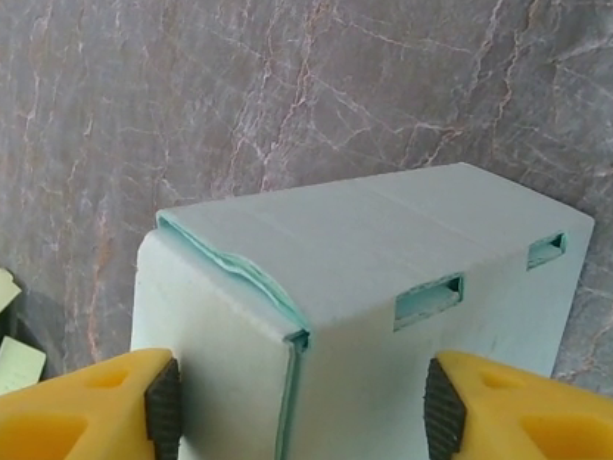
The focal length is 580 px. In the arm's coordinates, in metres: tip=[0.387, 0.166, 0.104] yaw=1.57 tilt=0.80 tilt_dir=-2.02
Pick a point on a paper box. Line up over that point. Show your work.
Paper box: pixel (304, 304)
Going straight down, the gripper lands at: (307, 377)
Offset right in the picture ≈ 0.007 m
Offset up in the picture ≈ 0.016 m
Picture right, in the arm's axes = (cos(yaw), sin(yaw)) = (cos(1.57), sin(1.57)) = (0.001, 1.000)
Picture up, in the arm's axes = (-sin(yaw), cos(yaw)) = (-1.000, 0.001)
Move = offset right · picture right + offset up · picture up = 0.007 · (0.001, 1.000) + 0.016 · (-1.000, 0.001) = (-0.016, 0.007) m
Target = tip + move = (0.387, 0.166) + (-0.016, 0.007) = (0.371, 0.173) m
Distance to move = √((-0.016)² + 0.007²) = 0.017 m
Lined up before moving (within 0.02 m)? 0.017 < 0.02, so yes
